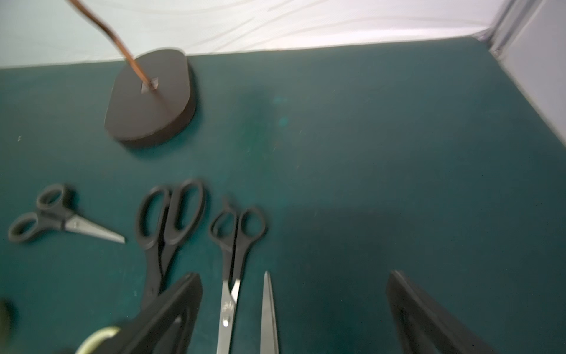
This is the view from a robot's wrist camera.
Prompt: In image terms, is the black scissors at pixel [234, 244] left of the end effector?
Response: Yes

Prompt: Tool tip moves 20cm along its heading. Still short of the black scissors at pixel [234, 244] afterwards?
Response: No

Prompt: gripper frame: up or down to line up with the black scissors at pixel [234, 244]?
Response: Down

